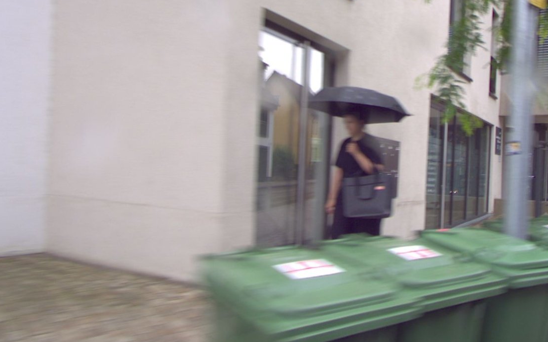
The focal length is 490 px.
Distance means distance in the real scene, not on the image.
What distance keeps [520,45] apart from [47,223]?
19.0 feet

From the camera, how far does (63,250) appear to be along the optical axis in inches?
247

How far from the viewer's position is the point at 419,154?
888cm

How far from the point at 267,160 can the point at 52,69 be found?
316 centimetres

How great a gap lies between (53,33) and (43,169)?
1625 millimetres

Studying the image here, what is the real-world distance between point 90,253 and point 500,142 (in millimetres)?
12261

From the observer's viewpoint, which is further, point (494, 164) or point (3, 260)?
point (494, 164)

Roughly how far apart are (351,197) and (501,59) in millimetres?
2467

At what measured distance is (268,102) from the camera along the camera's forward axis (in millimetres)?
7900

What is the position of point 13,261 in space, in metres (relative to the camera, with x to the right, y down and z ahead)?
(-2.86, 0.96, 5.88)

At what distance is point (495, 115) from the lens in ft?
44.5

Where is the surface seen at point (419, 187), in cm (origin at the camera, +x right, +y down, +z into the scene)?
(272, 29, 890)

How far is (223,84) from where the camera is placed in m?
4.79

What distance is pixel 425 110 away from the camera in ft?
29.5

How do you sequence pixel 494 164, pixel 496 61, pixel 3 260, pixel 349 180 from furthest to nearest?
pixel 494 164 → pixel 3 260 → pixel 496 61 → pixel 349 180

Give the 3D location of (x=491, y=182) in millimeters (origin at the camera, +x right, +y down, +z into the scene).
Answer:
(6334, 335, 13678)

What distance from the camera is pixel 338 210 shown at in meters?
4.71

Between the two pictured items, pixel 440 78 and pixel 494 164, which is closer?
pixel 440 78

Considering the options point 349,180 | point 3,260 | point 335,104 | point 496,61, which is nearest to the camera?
point 349,180

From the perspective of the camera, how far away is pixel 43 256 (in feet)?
20.2

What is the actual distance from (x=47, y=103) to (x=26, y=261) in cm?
188

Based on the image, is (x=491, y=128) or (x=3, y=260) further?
(x=491, y=128)

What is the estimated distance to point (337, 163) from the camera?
4.89 meters
